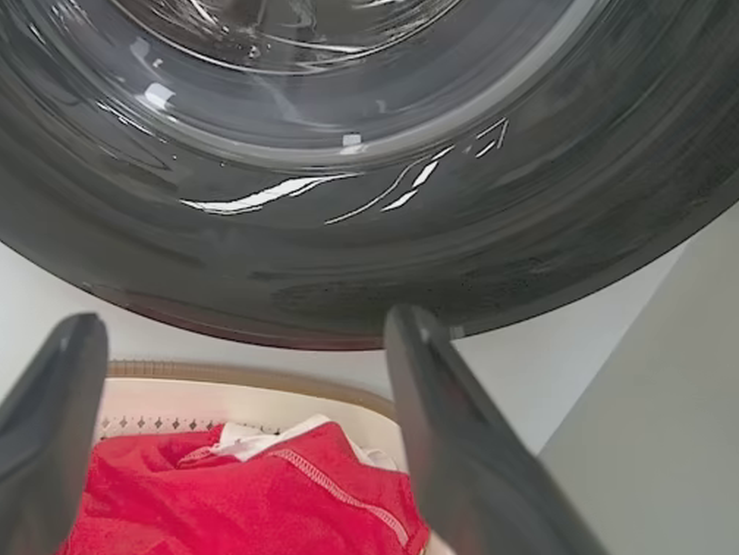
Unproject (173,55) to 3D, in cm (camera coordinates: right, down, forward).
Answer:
(-10.3, -11.8, 36.1)

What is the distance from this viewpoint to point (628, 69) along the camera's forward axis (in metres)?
0.344

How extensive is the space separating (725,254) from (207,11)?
0.904 metres

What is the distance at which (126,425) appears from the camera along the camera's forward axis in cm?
47.4

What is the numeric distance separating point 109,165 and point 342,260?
0.133 m

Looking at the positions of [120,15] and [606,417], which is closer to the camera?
[120,15]

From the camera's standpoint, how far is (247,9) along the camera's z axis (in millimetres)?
360

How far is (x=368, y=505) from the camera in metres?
0.426

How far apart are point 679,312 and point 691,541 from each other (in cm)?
33.3

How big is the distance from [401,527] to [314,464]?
0.065 metres

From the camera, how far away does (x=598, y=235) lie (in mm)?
383

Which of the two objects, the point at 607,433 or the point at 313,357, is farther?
the point at 607,433

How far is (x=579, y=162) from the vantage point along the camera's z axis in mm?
366

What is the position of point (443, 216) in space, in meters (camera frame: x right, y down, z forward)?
(0.039, -0.032, 0.379)

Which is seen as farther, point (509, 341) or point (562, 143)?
point (509, 341)

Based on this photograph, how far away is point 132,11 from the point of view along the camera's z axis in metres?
0.346

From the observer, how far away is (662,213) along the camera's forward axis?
0.374m

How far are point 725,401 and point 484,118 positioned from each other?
577 millimetres

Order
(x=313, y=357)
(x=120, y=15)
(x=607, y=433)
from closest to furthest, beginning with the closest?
1. (x=120, y=15)
2. (x=313, y=357)
3. (x=607, y=433)

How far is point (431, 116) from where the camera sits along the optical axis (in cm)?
37.5

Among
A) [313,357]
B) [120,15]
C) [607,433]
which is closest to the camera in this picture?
[120,15]

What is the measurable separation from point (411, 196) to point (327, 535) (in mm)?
195

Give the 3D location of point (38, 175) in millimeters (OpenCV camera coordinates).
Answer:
(-166, -50, 338)
